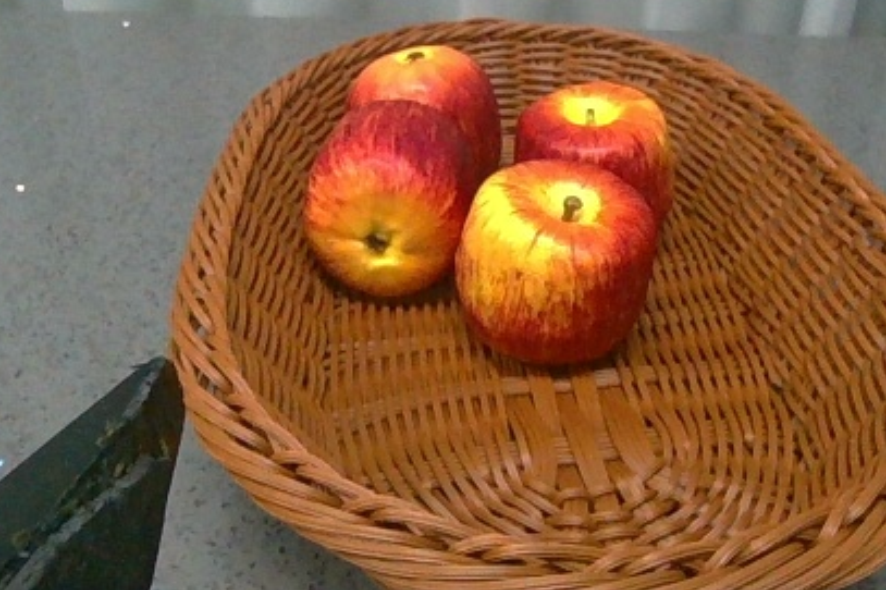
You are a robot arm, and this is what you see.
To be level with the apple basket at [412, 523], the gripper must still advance 4 centimetres.
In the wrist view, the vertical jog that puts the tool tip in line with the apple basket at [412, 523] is 8 centimetres down.
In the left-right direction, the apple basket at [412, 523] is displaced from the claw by 2 centimetres left.
